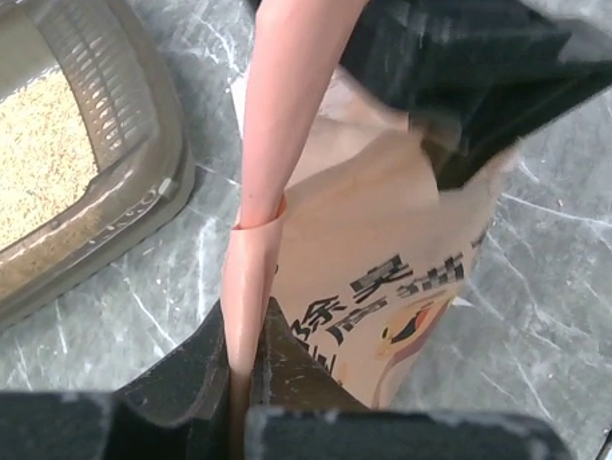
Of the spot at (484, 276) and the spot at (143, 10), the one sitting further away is the spot at (143, 10).
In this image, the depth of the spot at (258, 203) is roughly 9.5 cm.
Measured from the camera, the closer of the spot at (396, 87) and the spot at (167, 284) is the spot at (396, 87).
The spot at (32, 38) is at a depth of 46.6 cm.
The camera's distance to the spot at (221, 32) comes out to 47.3 cm.
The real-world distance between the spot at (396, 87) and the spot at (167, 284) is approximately 35.4 cm.
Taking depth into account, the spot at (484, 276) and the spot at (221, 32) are 30.9 cm apart.
